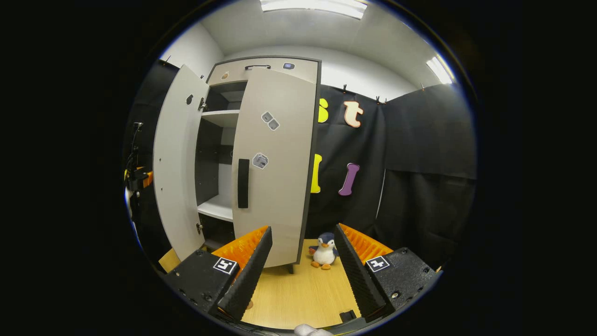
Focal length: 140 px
Q1. How far are the black handle at column 243, row 182 and the toy penguin at column 323, row 251 from each other (centimetres)? Digits only.
A1. 51.4

Q2. Depth order question: does the toy penguin at column 323, row 251 come after the black handle at column 243, row 182 going away from the camera?
A2. yes

Q3. Could you tell me how far apart the spot at pixel column 224, row 90 and the spot at pixel column 219, row 158 really are (centimetres)? Digits only.
A3. 40.2

Q4. Please determine how far apart the spot at pixel column 245, row 103 and the spot at pixel column 273, row 126 are. Give it in centimetres. Digits only.
A4. 13.4

